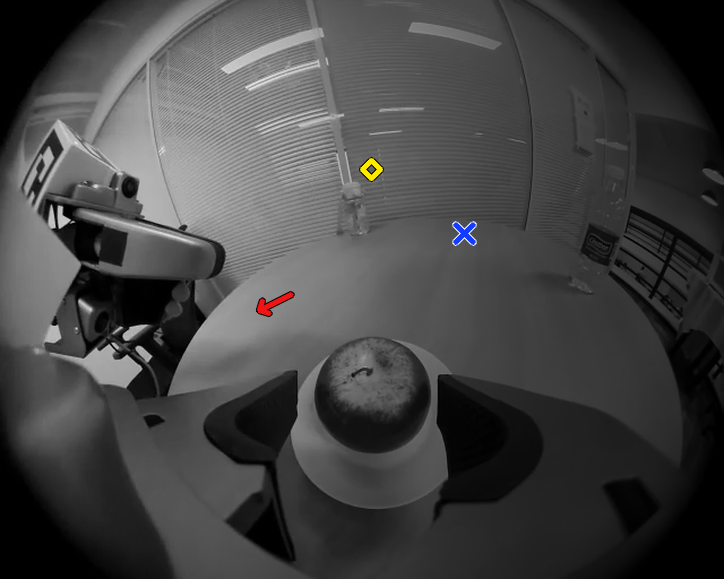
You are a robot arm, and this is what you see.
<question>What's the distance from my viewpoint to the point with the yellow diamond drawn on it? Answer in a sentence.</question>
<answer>In this image, the depth of the point with the yellow diamond drawn on it is roughly 26.6in.</answer>
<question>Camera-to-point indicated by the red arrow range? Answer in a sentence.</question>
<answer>Looking through the camera, the point indicated by the red arrow is about 11.9in away.</answer>
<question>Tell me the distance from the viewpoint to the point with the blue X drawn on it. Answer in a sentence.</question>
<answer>The camera sees the point with the blue X drawn on it at a depth of 18.2in.</answer>
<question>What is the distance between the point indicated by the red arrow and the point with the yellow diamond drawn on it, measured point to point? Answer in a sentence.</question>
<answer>The distance of the point indicated by the red arrow from the point with the yellow diamond drawn on it is about 28.9in.</answer>
